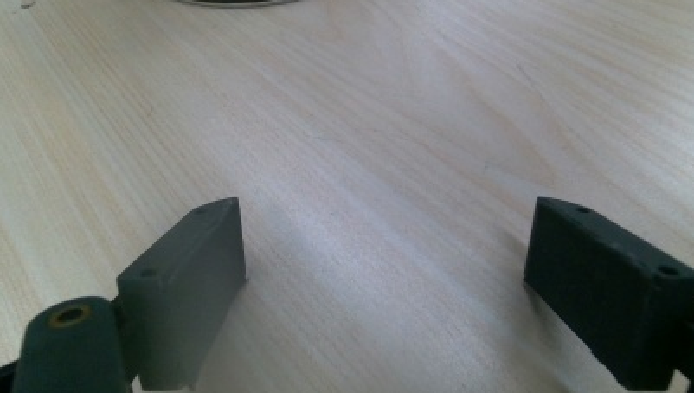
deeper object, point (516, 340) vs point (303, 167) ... point (303, 167)
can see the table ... true
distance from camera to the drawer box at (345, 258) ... can't see any drawer box
